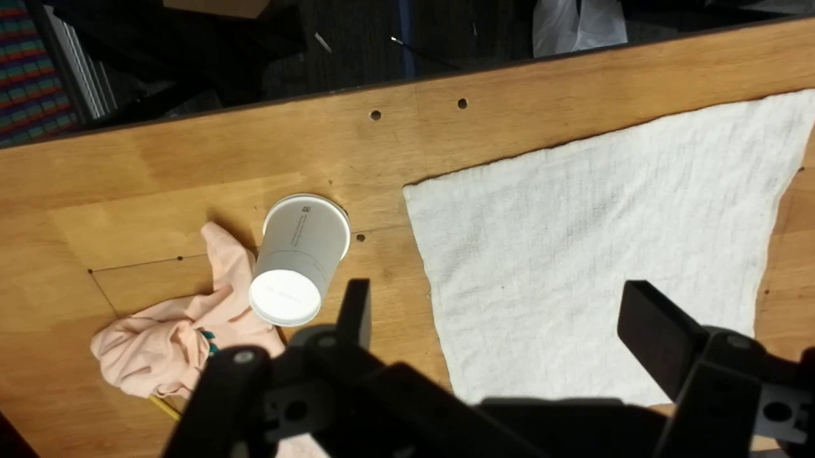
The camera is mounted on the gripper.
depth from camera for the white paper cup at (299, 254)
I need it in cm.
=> 39.7 cm
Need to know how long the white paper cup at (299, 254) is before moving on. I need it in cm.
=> 13.4 cm
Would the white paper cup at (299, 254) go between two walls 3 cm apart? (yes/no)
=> No
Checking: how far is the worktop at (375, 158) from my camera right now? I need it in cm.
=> 45.6 cm
